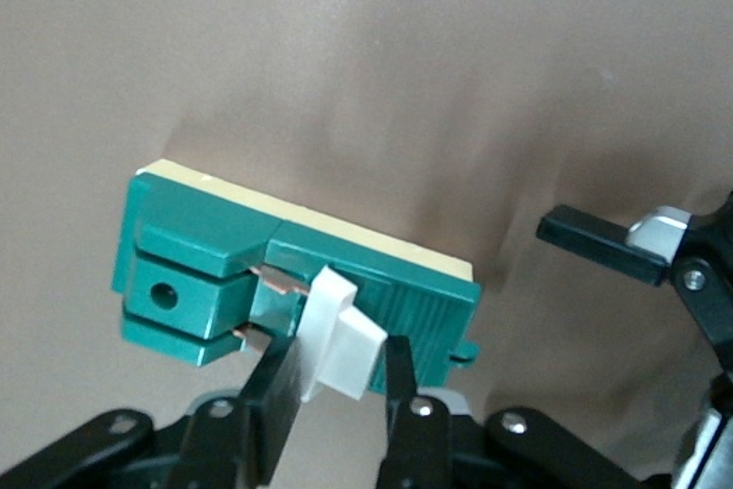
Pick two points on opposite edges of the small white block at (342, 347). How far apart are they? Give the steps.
Real span ~ 3.6 cm
Endpoints: (338, 273), (345, 393)
Span in the image = sqrt((345 - 338)**2 + (393 - 273)**2) = 120 px
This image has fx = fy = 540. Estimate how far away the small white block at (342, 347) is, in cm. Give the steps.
Distance = focal length * real span / span in the image = 540 * 3.6 / 120 = 16.2 cm
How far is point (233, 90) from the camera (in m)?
0.18
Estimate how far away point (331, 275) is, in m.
0.16
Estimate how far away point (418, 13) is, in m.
0.17
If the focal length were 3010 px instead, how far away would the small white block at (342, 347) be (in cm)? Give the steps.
Distance = focal length * real span / span in the image = 3010 * 3.6 / 120 = 90.3 cm
